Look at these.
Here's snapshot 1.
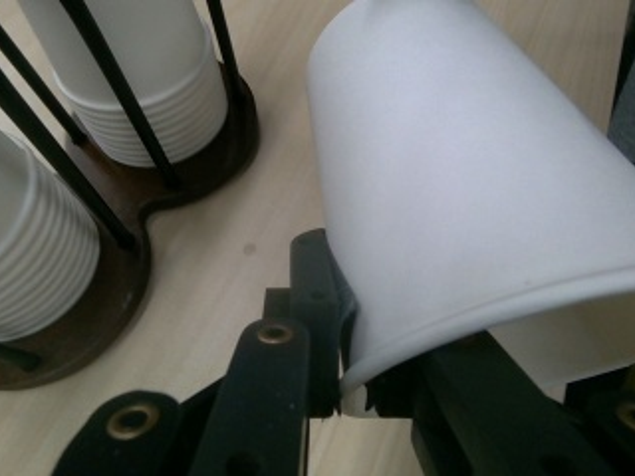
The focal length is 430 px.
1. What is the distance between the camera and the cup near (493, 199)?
0.071 metres
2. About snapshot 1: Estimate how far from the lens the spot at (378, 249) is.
0.082 metres
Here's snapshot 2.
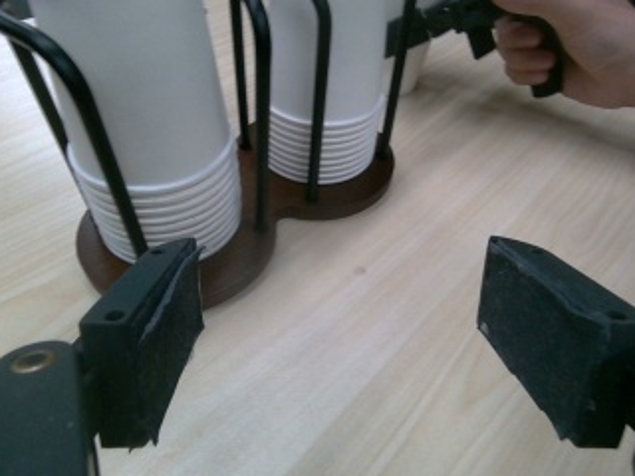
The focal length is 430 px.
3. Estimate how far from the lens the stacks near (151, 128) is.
0.162 metres
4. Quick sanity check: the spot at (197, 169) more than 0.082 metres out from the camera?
yes
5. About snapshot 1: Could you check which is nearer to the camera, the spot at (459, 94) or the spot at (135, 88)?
the spot at (459, 94)
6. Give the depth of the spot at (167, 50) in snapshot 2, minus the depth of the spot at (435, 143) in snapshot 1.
0.069 metres
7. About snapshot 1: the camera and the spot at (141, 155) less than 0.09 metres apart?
no
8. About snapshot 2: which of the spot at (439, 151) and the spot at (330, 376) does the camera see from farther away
the spot at (439, 151)
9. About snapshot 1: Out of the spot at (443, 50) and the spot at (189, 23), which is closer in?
the spot at (443, 50)
